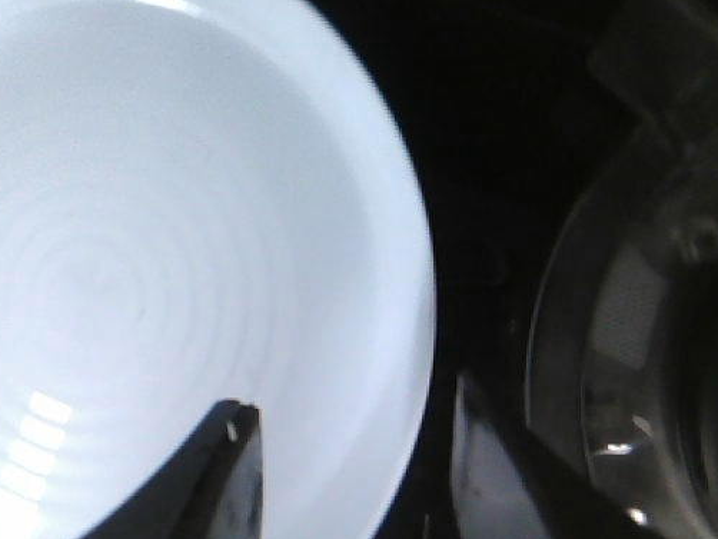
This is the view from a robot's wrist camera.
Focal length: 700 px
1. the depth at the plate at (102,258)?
18.5 cm
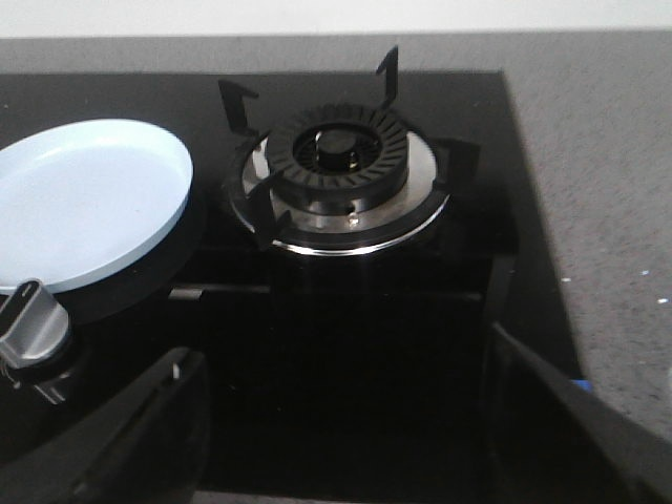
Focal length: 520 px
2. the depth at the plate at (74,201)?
40.4 cm
